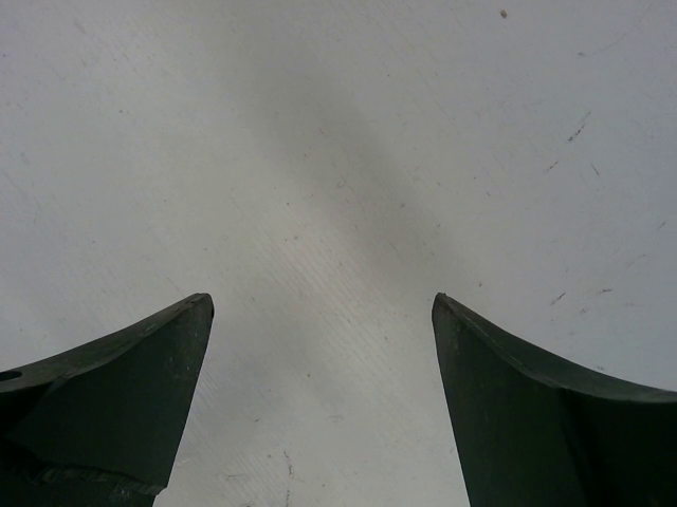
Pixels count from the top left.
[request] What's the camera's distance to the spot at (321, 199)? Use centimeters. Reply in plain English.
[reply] The z-distance from the camera to the spot at (321, 199) is 29 centimeters.
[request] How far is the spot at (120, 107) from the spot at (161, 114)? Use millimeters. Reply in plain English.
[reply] The segment joining the spot at (120, 107) and the spot at (161, 114) has a length of 26 millimeters.
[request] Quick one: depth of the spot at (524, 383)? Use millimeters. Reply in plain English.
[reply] Relative to the camera, the spot at (524, 383) sits at a depth of 79 millimeters.
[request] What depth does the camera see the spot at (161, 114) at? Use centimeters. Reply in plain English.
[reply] In this image, the depth of the spot at (161, 114) is roughly 27 centimeters.
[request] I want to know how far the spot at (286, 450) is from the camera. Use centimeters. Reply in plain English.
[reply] Relative to the camera, the spot at (286, 450) sits at a depth of 27 centimeters.
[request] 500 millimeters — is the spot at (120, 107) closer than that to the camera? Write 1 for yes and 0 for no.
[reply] 1
